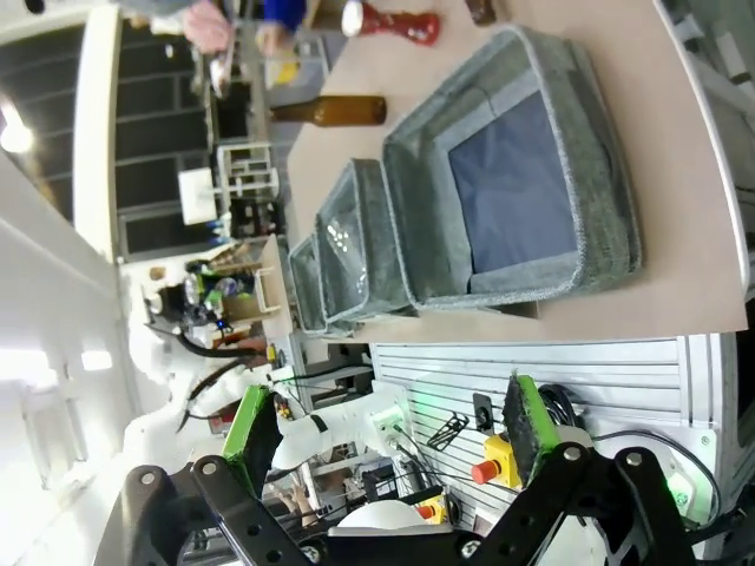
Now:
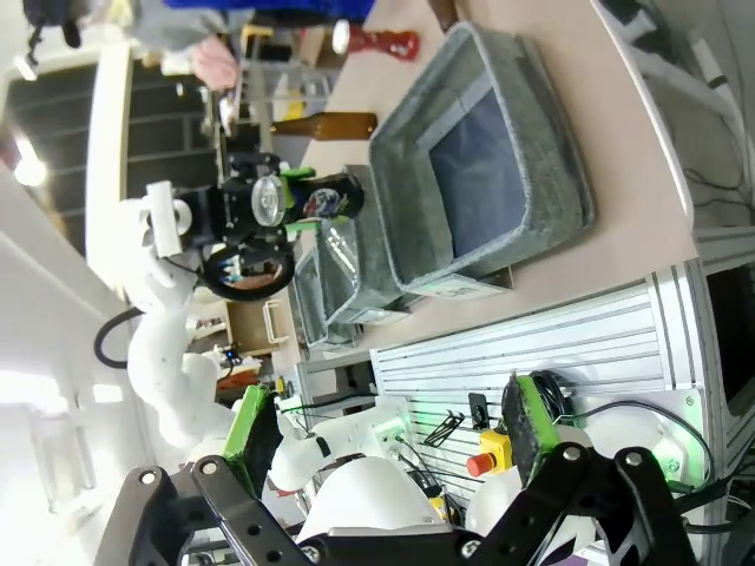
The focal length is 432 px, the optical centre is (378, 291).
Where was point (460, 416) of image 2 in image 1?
[465, 419]
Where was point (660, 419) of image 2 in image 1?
[673, 453]
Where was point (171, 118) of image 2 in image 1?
[161, 77]
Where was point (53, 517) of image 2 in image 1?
[47, 493]
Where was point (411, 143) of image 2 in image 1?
[427, 140]
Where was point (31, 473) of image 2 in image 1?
[23, 451]
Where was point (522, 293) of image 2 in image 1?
[547, 323]
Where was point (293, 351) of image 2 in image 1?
[285, 322]
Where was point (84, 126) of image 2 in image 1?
[70, 89]
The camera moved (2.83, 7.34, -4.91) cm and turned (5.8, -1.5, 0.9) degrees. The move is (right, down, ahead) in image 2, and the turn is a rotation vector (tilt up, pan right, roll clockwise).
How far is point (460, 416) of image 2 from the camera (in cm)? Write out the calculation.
In image 1: (465, 419)
Lens distortion: small
With the camera's turn undone = (465, 419) rotated by (-5.8, 1.5, -0.9) degrees = (483, 468)
Parallax in y = 468 - 416 = 52 px
Pixels from centre = 468 - 291 = 177 px
Depth = (focal length * move down - pixels from centre * move ahead) / parallax = (432 * 7.34 - 177 * (-4.91)) / 52 = (3170.88 - (-869.07)) / 52 = 4039.95 / 52 = 77.7 cm
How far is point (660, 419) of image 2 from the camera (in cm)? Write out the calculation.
In image 1: (673, 453)
Lens distortion: too large to triangulate
Estimated depth ~ 41.2 cm
